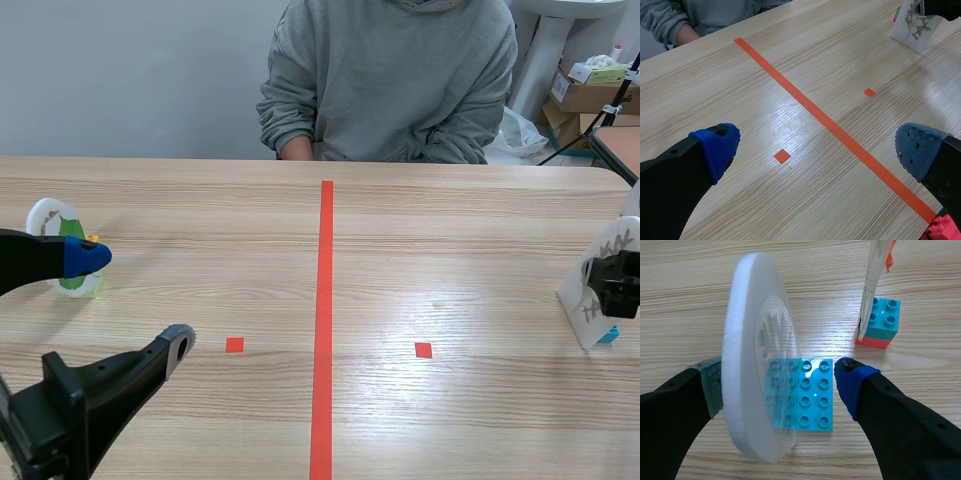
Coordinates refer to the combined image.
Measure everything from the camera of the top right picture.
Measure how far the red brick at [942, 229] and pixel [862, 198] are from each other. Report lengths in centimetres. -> 9.8 cm.
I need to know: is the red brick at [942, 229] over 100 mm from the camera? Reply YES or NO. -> YES.
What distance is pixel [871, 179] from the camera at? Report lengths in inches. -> 11.7 in.
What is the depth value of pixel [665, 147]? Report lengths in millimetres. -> 328 mm.
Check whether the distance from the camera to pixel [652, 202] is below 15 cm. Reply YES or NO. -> YES.
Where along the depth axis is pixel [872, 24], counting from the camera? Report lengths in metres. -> 0.530 m.
